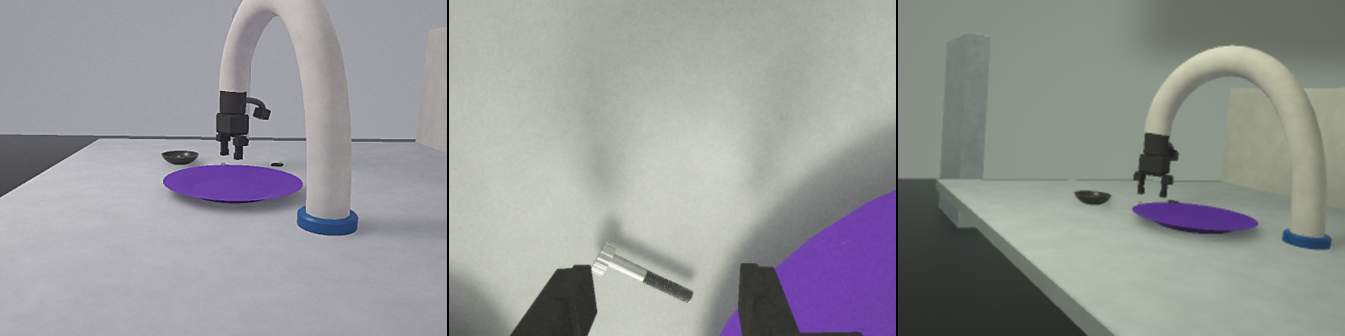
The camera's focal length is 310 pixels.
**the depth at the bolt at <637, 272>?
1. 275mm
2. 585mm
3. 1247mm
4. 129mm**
4

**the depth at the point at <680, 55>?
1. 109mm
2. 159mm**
1

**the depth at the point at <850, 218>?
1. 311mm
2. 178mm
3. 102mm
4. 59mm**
3

